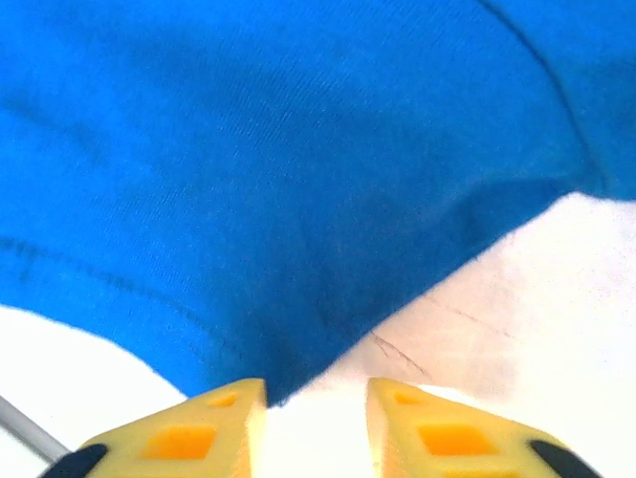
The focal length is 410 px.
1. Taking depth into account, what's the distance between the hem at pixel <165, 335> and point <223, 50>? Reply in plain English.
About 7.0 centimetres.
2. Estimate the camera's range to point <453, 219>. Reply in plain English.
Looks like 8.6 centimetres.
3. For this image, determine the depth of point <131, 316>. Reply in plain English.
It's about 10.6 centimetres away.
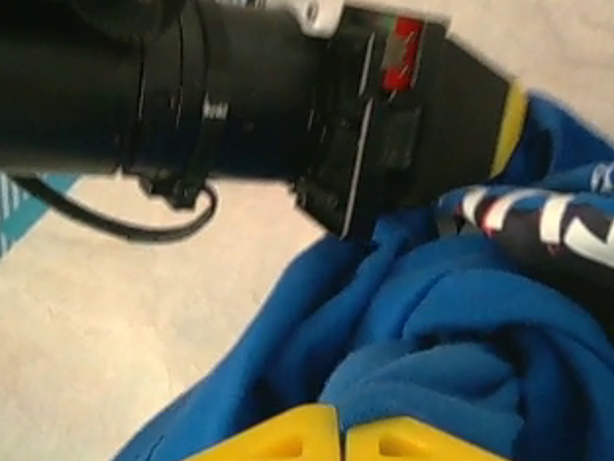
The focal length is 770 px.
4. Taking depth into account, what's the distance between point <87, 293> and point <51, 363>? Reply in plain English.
About 5.3 centimetres.
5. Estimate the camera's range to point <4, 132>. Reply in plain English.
Looks like 19.0 centimetres.
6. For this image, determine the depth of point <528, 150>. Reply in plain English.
It's about 26.2 centimetres away.
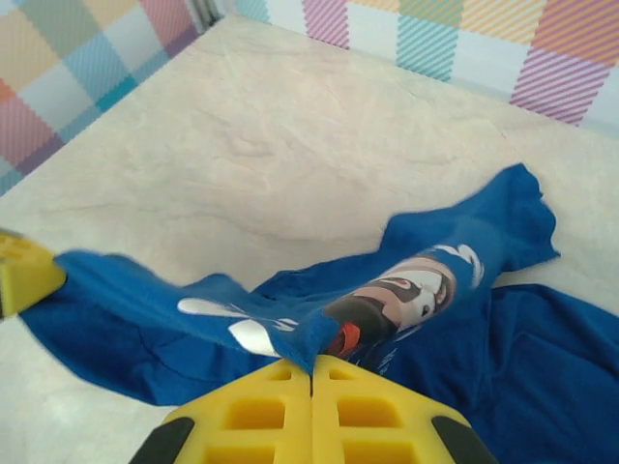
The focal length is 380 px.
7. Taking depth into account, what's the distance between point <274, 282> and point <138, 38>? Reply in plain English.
About 57.2 centimetres.
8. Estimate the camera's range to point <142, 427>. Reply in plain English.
Looks like 37.4 centimetres.
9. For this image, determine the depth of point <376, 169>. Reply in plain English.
It's about 48.7 centimetres away.
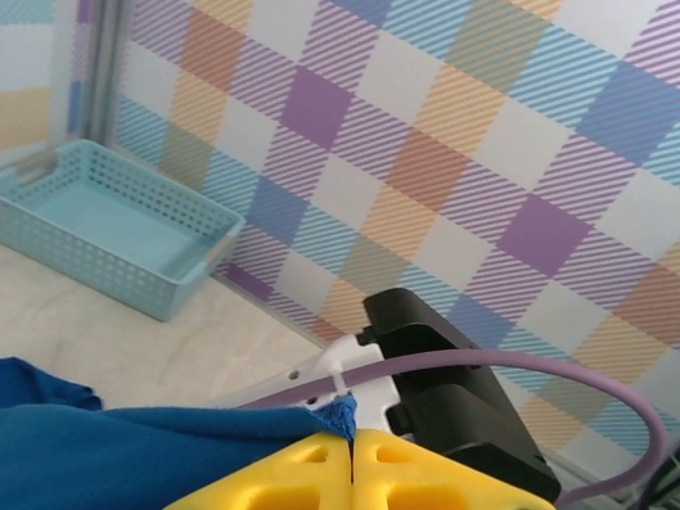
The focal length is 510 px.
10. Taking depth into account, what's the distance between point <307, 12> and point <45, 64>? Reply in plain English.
About 37.6 centimetres.
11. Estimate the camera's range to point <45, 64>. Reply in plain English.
Looks like 71.0 centimetres.
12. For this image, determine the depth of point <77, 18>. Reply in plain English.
It's about 71.7 centimetres away.
